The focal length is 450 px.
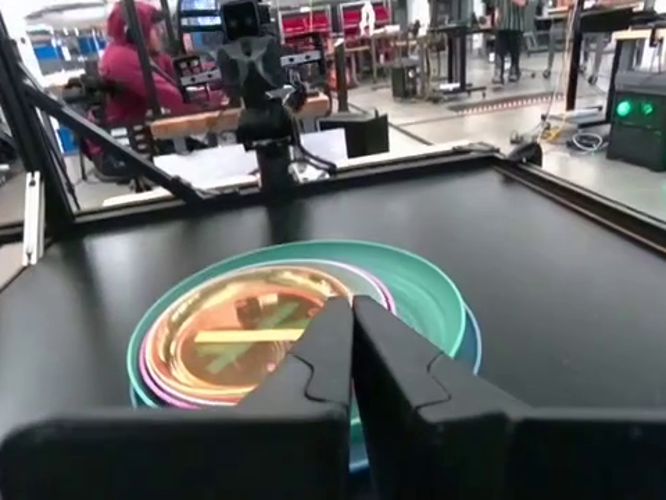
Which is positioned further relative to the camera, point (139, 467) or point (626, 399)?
point (626, 399)

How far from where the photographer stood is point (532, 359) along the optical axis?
33.2 cm

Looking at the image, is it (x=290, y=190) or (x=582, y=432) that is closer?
(x=582, y=432)

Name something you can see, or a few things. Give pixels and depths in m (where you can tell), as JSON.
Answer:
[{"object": "big teal plate", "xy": [429, 297], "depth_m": 0.374}, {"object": "small orange plate", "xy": [250, 340]}]

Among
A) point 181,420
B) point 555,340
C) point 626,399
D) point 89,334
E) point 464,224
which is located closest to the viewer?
point 181,420

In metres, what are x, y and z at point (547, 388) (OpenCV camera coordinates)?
(0.141, 0.091, 0.305)

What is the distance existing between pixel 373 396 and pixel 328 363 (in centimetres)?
1.7

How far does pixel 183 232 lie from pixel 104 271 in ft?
0.442

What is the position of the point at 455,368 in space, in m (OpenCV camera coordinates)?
(0.019, 0.019, 0.072)

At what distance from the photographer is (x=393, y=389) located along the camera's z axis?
71 millimetres

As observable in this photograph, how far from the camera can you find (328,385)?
0.212ft

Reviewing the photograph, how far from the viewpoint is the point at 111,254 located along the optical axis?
60.6cm

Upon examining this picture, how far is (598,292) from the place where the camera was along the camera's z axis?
1.322 feet

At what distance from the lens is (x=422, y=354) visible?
7.5 centimetres

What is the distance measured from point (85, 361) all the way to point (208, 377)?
159mm

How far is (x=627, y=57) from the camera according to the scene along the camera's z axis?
428.6 cm

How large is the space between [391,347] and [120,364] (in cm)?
36.1

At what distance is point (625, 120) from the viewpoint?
3.629m
